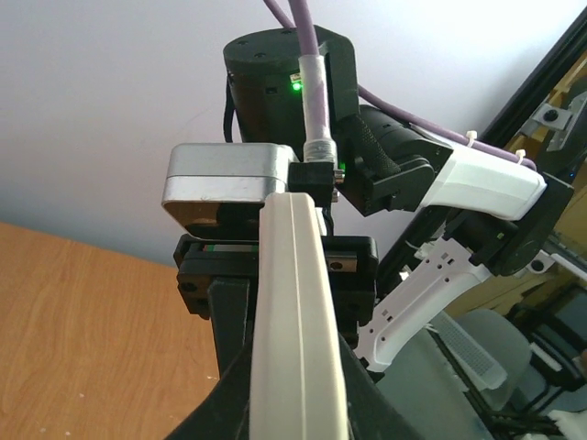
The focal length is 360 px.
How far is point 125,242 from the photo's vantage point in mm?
686

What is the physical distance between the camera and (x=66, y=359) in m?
0.42

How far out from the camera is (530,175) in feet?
1.16

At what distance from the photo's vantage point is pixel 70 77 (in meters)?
0.52

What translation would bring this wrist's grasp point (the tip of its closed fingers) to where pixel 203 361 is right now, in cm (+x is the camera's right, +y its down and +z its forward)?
(-12.9, 17.1, 42.7)

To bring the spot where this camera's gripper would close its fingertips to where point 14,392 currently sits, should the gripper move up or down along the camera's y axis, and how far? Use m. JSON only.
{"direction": "down", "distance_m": 0.141}

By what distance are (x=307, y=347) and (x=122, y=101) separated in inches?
23.35

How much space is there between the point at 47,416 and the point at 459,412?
2.541 feet

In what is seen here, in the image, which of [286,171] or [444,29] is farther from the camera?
[444,29]

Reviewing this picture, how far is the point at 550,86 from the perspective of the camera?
2.084 feet

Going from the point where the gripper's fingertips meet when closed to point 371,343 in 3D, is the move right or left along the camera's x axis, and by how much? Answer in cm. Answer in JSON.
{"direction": "right", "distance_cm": 10.4}

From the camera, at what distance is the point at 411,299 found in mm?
464

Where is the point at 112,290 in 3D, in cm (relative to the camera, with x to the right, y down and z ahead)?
(-26.7, 10.4, 53.6)

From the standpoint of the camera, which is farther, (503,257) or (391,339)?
(391,339)

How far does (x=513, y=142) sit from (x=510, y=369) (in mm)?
965

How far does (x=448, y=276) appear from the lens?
0.44 metres

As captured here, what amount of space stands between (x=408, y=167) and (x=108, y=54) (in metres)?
0.48

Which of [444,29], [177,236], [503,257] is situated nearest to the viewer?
[503,257]

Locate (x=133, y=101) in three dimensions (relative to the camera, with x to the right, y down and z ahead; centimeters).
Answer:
(-24.6, -18.8, 55.8)

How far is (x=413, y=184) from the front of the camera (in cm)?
25.4

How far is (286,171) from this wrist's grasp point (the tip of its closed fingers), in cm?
6.6

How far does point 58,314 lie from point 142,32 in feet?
1.33

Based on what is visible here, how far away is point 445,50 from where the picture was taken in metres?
0.60

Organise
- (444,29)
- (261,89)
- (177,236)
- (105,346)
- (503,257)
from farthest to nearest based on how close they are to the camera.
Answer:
(177,236) → (444,29) → (105,346) → (503,257) → (261,89)

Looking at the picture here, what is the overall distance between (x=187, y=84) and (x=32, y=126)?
0.24 meters

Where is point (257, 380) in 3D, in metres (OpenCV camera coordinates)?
(-0.006, 0.029, 0.064)

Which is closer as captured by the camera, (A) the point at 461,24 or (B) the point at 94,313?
(B) the point at 94,313
